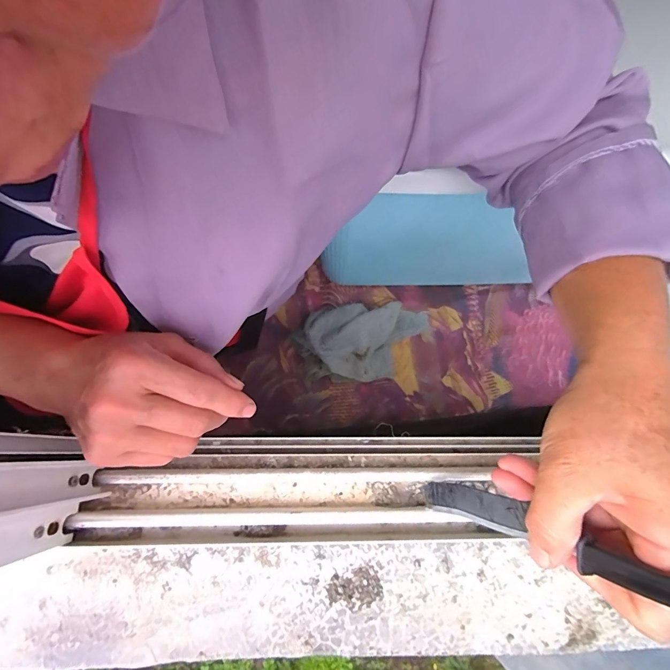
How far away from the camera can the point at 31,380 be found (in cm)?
22.8

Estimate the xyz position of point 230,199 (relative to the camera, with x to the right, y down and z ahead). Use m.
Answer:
(-0.054, -0.071, 0.188)

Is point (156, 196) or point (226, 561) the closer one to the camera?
point (156, 196)

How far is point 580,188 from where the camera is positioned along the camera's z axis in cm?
21.9

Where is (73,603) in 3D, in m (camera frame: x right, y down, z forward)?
(-0.196, 0.201, 0.269)

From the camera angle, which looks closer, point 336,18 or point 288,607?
point 336,18

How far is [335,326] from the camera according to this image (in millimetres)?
599

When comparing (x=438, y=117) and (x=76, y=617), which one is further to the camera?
(x=76, y=617)

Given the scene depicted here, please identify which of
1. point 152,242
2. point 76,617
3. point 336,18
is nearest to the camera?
point 336,18

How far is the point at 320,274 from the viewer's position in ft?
2.21

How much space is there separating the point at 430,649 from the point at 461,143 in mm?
368

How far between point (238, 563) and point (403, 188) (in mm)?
352

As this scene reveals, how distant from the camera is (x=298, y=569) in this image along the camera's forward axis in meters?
0.28

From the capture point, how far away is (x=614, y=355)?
6.99 inches

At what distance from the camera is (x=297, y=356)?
0.63 meters

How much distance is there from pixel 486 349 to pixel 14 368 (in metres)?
0.63

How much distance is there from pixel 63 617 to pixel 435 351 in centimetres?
56.0

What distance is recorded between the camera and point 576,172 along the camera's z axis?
22.5cm

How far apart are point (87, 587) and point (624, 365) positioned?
1.259 ft

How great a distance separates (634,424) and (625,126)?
18.1 cm

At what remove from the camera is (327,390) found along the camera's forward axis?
1.974 feet

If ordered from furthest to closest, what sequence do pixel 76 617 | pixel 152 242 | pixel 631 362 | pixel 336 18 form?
1. pixel 76 617
2. pixel 152 242
3. pixel 631 362
4. pixel 336 18

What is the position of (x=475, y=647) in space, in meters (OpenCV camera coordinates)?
(0.109, 0.244, 0.280)
